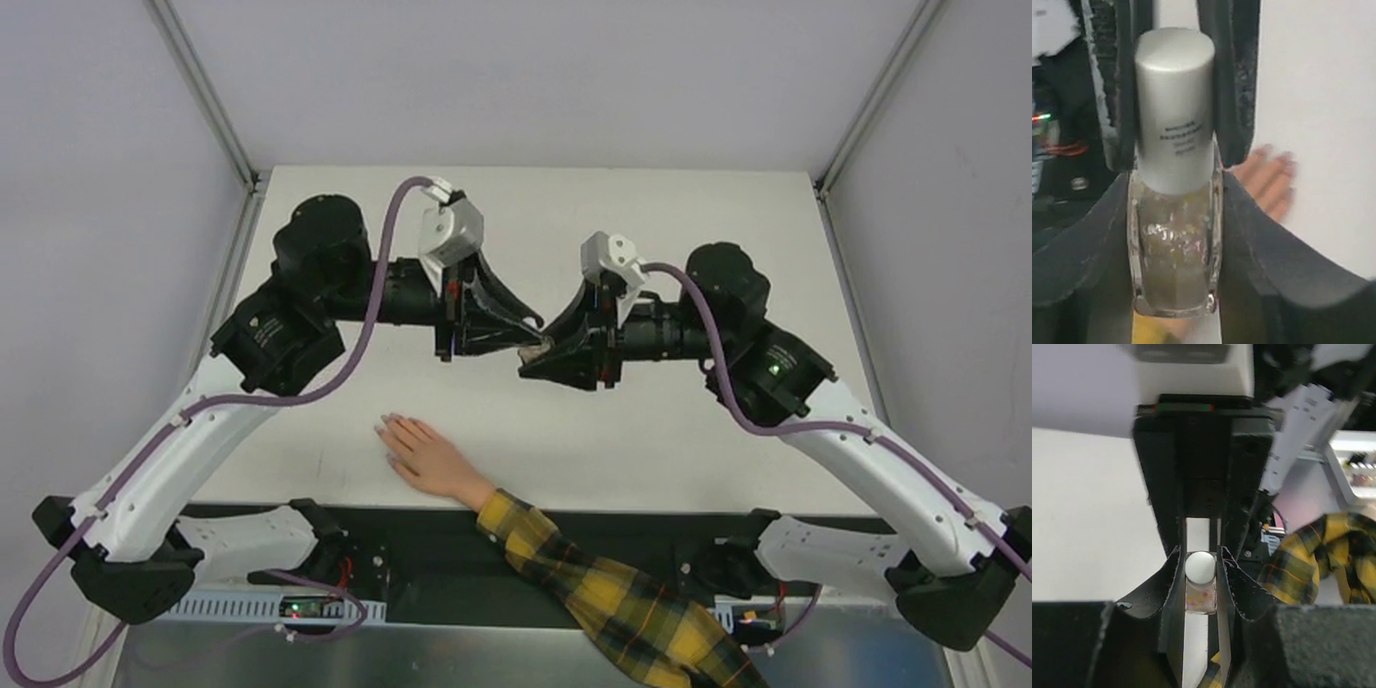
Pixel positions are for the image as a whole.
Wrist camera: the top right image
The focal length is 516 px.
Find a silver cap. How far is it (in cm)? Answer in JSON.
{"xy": [1174, 108], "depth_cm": 9.0}
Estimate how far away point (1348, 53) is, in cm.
63.1
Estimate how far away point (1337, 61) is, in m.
0.625
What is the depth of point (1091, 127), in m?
0.577
